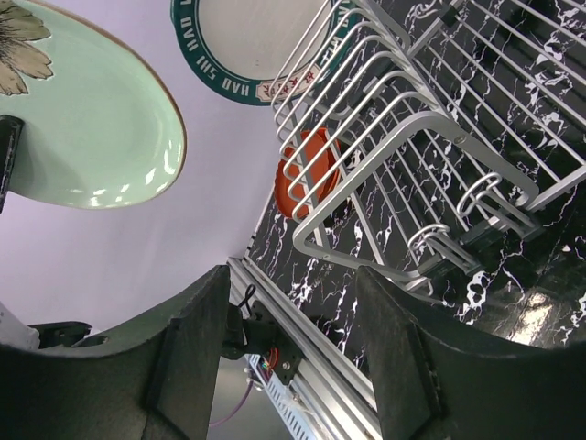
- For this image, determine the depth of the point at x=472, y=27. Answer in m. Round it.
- 0.51 m
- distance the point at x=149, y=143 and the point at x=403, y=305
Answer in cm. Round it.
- 28 cm
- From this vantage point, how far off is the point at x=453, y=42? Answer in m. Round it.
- 0.52 m
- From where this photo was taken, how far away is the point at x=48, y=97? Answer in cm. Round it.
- 28 cm
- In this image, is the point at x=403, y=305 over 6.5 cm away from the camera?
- Yes
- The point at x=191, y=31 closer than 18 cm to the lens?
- No
